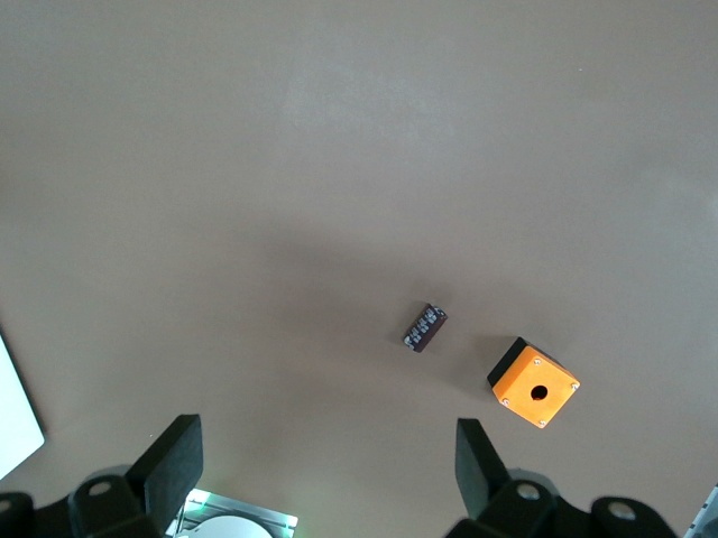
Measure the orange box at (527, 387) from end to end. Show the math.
Physical span: about 8.2 cm
Opposite edges: (510, 409), (551, 358)
Span in pixels = sqrt((551 - 510)^2 + (409 - 358)^2) = 65 px
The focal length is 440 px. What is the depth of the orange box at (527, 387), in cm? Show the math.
Depth = focal length * physical span / span in pixels = 440 * 8.2 / 65 = 55.5 cm
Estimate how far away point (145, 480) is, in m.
0.113
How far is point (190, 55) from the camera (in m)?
0.516
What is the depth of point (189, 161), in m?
0.545
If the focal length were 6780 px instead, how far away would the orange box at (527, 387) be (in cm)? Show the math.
Depth = focal length * physical span / span in pixels = 6780 * 8.2 / 65 = 855.3 cm
